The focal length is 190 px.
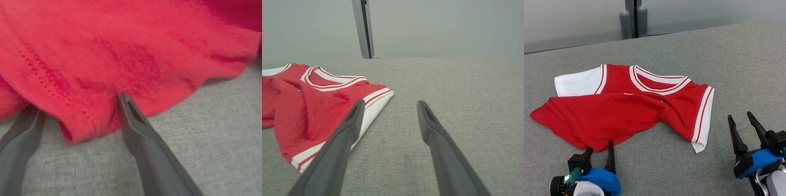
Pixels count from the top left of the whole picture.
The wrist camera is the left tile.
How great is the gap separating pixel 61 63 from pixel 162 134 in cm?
6.6

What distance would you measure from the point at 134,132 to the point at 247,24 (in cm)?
14.8

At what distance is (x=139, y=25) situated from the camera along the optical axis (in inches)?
5.00

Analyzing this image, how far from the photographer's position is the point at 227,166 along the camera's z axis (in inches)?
4.46

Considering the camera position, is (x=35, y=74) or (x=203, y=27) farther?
(x=203, y=27)

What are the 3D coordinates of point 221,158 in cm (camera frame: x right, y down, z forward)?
(4.7, 3.2, 11.5)

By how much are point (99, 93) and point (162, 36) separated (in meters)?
0.062

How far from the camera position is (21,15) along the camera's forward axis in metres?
0.094

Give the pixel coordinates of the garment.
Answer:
[80, 67]

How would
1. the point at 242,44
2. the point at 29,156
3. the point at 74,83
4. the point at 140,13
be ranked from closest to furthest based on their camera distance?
the point at 29,156
the point at 74,83
the point at 140,13
the point at 242,44

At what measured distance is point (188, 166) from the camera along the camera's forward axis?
0.104m

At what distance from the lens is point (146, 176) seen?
73 mm

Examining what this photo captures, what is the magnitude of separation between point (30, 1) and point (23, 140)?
3.41 inches

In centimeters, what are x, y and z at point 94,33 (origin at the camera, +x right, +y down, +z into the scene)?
(-2.0, -3.7, 10.4)

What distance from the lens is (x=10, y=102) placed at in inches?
3.19

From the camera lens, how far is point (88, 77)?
0.310 feet

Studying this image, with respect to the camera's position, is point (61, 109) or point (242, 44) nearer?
point (61, 109)

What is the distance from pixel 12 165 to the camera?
0.058 meters
